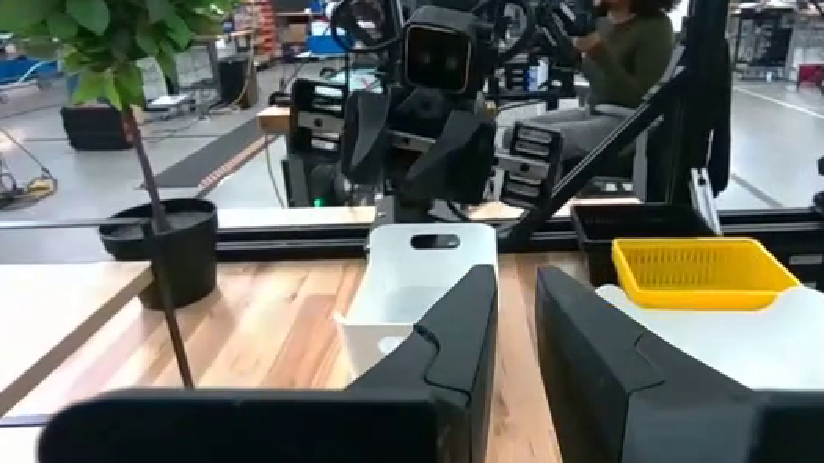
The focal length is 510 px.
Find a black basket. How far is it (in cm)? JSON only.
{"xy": [623, 220], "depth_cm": 67.6}
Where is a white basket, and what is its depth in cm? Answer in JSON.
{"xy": [412, 275], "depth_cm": 57.9}
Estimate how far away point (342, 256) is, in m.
0.690
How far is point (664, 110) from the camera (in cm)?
63.1
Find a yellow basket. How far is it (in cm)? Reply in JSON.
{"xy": [703, 275], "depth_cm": 56.3}
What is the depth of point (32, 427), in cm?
42.1
